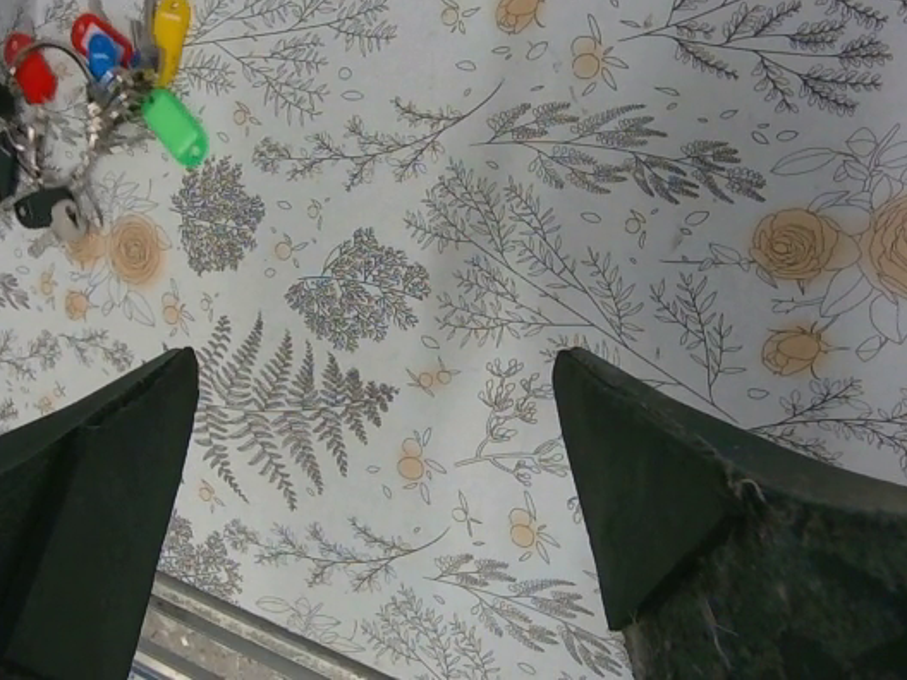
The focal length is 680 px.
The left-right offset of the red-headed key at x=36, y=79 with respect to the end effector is 20.4 centimeters to the left.
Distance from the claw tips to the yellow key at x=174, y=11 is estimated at 27.3 centimeters.
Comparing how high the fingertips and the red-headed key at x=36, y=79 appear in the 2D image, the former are lower.
